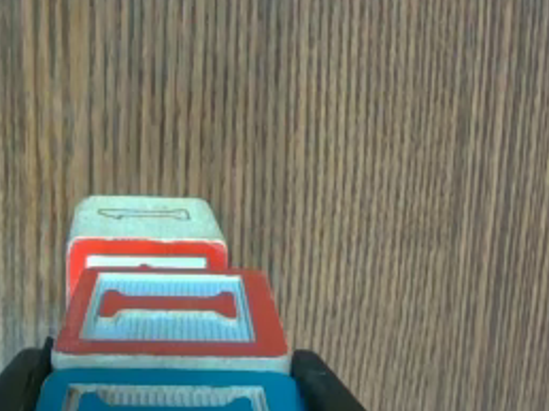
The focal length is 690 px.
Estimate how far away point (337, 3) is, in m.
0.152
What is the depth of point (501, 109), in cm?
16.0
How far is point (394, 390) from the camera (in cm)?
17.1
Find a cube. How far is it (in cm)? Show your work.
Pixel: (135, 231)
Edges: (67, 249), (216, 222)
Size in the image = sqrt((216 - 67)^2 + (249 - 222)^2) = 151 px
Physical size: about 3.0 cm
Depth = focal length * physical size / size in the image = 690 * 3.0 / 151 = 13.7 cm
